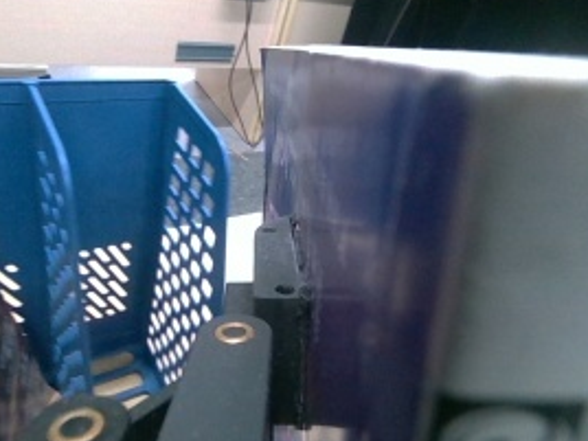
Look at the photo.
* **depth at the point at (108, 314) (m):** 0.41
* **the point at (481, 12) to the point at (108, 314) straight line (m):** 1.53
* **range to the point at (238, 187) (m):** 1.74
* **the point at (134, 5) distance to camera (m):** 1.40
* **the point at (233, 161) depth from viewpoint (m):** 1.87
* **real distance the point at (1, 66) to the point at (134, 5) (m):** 0.47
